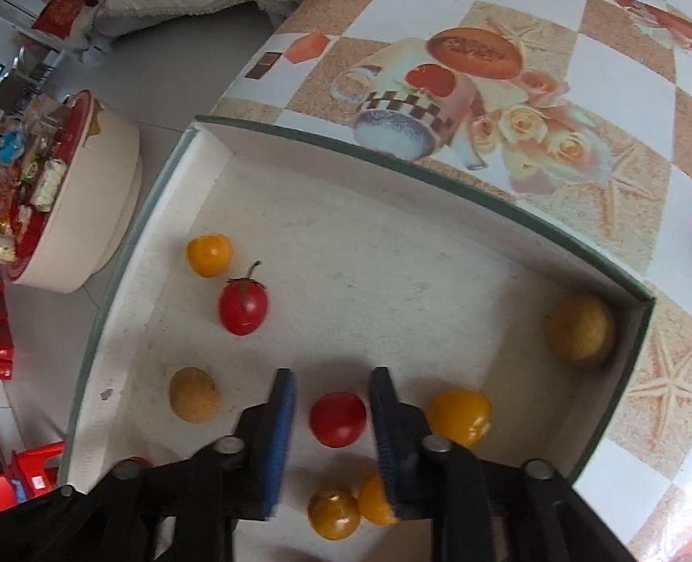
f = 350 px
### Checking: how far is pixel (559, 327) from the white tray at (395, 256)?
~2.7 inches

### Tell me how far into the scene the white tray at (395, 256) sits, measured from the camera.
Depth: 5.4 inches.

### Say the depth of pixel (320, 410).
Close to 4.6 inches.

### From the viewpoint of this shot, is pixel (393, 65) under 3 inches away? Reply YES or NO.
NO

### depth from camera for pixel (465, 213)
Its depth is about 4.4 inches.

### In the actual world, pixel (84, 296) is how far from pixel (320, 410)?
About 56.6 inches.

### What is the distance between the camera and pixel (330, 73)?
Looks like 6.7 inches.

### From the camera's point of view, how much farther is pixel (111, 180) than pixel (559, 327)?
Looks like 31.5 inches.

